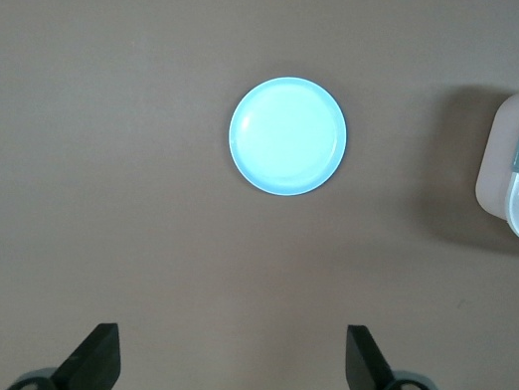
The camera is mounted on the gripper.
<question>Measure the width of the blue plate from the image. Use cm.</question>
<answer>About 18.7 cm.</answer>
